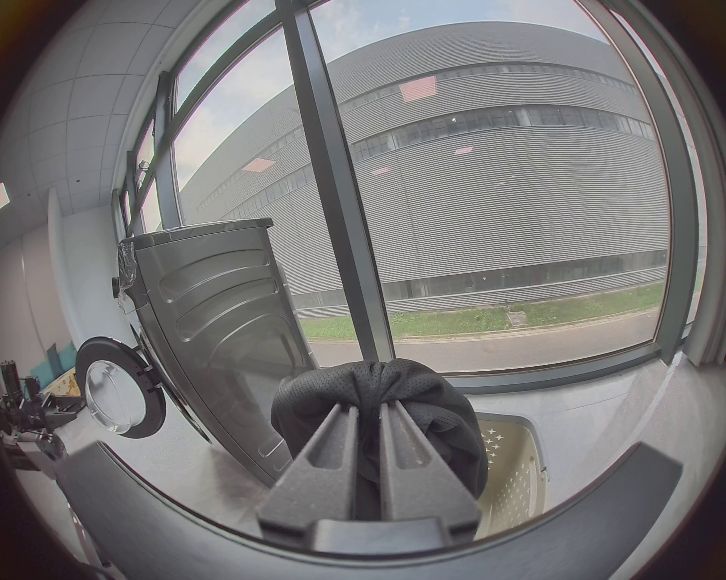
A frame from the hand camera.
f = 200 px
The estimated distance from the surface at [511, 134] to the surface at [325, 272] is 32.6 inches.
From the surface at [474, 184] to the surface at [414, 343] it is 24.6 inches.
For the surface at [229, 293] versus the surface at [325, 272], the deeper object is the surface at [325, 272].
